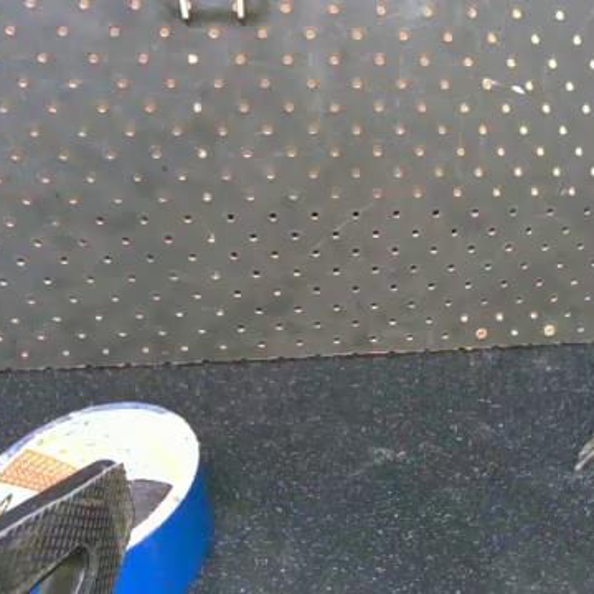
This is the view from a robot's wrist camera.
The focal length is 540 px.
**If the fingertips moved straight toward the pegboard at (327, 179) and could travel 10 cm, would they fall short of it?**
Yes

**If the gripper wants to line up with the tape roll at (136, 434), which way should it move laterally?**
Left

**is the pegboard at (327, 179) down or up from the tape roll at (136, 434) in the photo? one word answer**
Up

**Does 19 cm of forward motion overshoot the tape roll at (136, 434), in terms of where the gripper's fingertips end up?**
Yes

